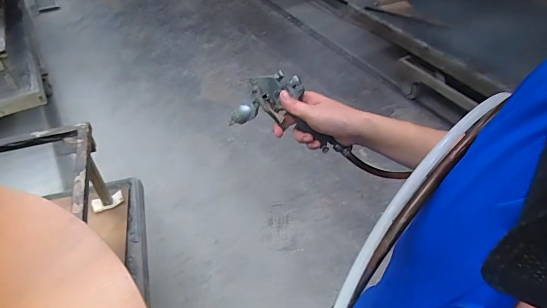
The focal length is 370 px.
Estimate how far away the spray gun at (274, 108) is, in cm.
56.8
